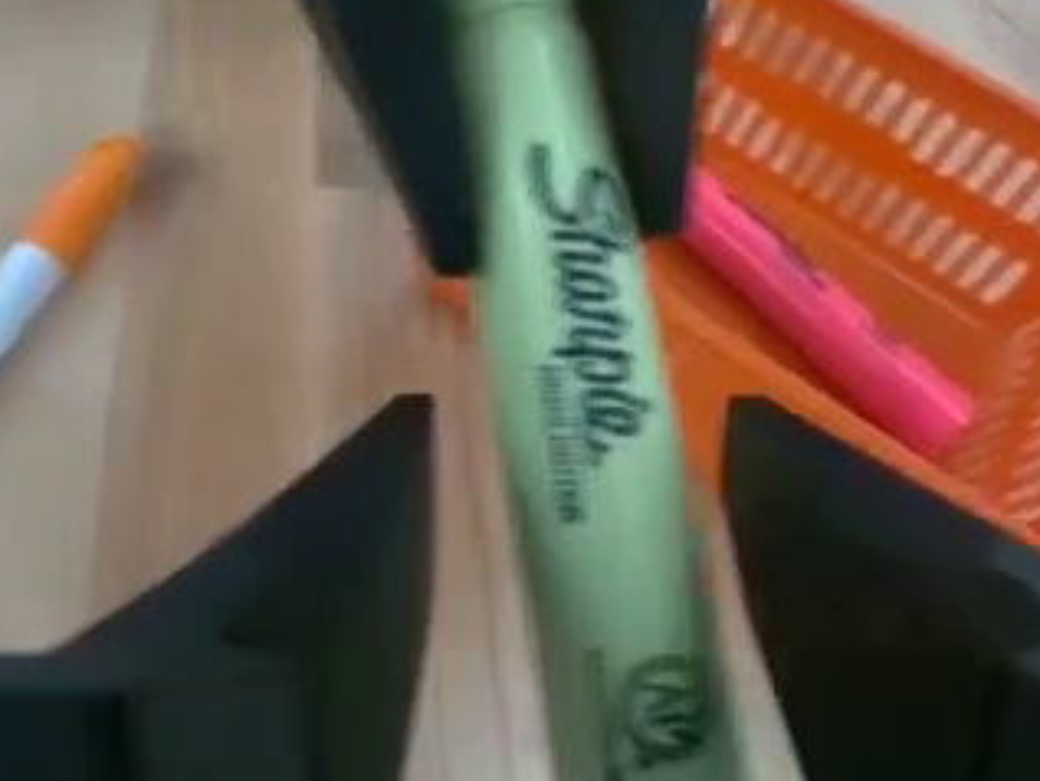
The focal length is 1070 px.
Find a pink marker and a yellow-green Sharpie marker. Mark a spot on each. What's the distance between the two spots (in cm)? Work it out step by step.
Pink marker: at (903, 392), depth ~ 24.5 cm
Yellow-green Sharpie marker: at (588, 424), depth ~ 9.3 cm
Difference across the image ~ 9.0 cm
Depth difference = 24.5 - 9.3 = 15.2 cm
Total distance = sqrt(difference across the image**2 + depth difference**2) = sqrt(9.0**2 + 15.2**2) = 17.7 cm
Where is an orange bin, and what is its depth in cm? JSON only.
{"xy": [1005, 237], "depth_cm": 26.1}
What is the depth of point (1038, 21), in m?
0.367
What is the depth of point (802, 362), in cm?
25.6
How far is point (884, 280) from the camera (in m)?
0.277
